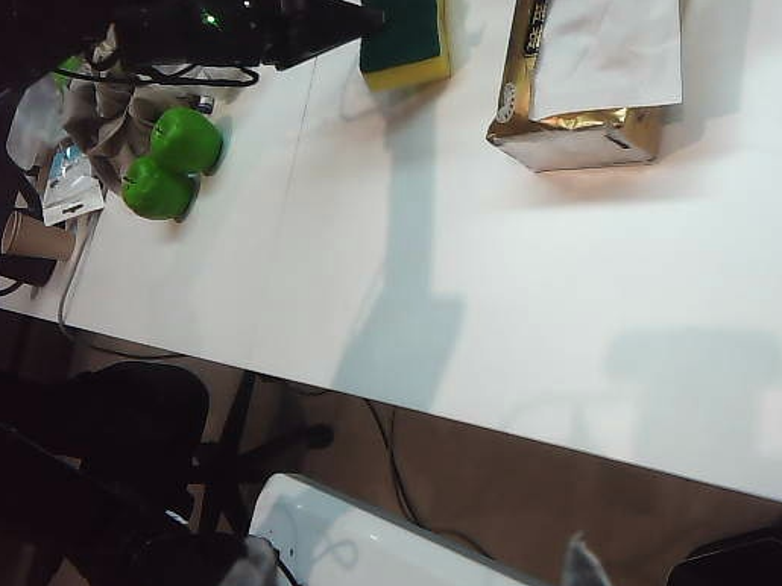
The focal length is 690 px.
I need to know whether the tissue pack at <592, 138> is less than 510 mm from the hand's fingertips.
yes
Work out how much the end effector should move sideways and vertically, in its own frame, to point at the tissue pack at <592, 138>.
62 mm right; 55 mm down
